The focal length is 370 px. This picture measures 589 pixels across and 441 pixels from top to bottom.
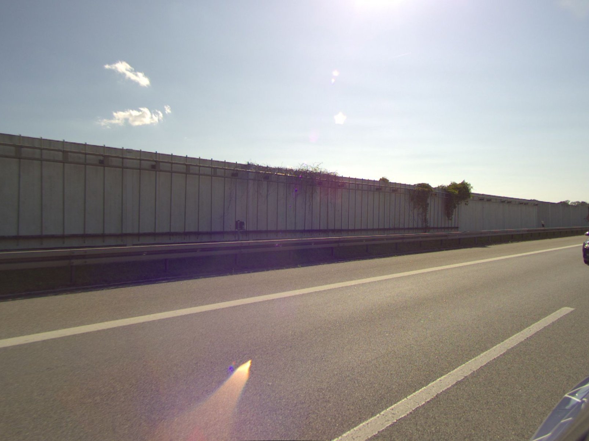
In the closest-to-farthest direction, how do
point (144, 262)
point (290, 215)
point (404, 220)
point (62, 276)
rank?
1. point (62, 276)
2. point (144, 262)
3. point (290, 215)
4. point (404, 220)

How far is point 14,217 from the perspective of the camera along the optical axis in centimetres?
804

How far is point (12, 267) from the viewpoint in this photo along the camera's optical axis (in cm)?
642

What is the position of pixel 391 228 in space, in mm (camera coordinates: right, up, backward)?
(4700, -343, -17953)

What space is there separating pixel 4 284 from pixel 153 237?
12.5 ft

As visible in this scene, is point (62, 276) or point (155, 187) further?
point (155, 187)

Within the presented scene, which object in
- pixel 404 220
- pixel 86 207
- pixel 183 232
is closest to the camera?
pixel 86 207

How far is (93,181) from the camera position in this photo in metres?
9.15

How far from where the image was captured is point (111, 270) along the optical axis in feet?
27.7

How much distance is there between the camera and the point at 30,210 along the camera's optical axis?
325 inches

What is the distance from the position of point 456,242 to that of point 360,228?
21.3ft

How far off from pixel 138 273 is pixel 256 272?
2.78 m

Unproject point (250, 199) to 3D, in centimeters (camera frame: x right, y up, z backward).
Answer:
(-149, 69, -1242)

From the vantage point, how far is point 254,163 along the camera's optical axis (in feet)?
41.2

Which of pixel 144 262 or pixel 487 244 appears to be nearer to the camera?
pixel 144 262

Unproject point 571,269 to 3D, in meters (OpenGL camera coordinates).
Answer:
(8.16, -1.39, -11.04)

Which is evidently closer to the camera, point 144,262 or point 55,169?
point 55,169

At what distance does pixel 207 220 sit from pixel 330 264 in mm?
3993

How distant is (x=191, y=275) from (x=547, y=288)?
309 inches

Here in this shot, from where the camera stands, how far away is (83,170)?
8978 mm

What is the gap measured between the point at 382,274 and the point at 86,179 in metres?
7.78

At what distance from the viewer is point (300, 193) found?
14.0 m

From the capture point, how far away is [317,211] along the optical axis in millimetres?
14614
